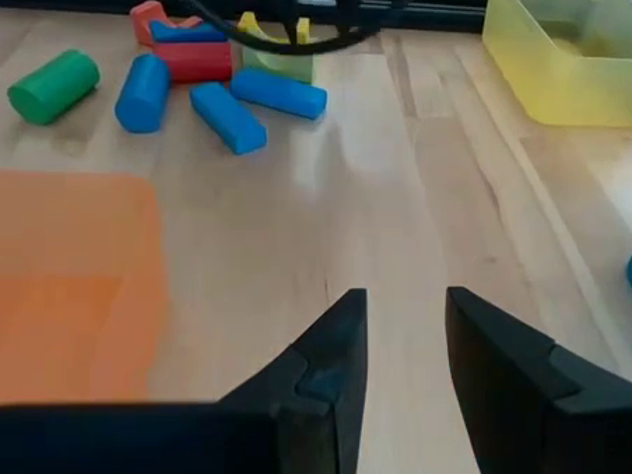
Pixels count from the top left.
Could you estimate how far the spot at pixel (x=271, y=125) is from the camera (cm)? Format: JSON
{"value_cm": 36}
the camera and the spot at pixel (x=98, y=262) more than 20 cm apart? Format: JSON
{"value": true}
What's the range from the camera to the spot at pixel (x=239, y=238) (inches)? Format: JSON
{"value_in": 11}
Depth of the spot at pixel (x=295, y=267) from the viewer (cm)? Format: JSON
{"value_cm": 27}
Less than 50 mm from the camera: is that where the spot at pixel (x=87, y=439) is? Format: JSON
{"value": true}
